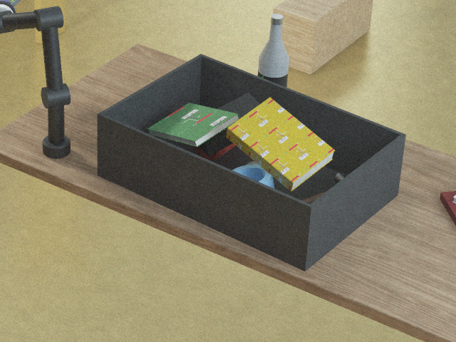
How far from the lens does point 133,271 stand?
4.632 metres

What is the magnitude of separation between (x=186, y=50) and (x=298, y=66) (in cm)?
46.7

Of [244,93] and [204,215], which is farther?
[244,93]

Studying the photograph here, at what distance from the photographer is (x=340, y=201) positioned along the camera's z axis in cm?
325.0

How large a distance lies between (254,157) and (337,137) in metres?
0.287

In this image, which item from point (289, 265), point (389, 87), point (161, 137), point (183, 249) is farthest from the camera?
point (389, 87)

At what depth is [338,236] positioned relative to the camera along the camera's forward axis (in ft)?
10.854

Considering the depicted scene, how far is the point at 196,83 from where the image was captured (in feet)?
12.202

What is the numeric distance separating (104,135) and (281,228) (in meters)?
0.510

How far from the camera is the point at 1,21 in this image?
3461 mm

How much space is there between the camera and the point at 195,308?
14.723 ft

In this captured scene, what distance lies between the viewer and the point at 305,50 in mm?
5740

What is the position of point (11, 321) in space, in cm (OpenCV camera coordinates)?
(-64.9, 45.1, 438.8)

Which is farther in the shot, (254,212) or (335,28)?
(335,28)

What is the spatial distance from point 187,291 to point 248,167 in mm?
1257

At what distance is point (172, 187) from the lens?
3.376 meters

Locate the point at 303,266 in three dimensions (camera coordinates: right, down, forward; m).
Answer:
(0.165, 0.211, 3.227)
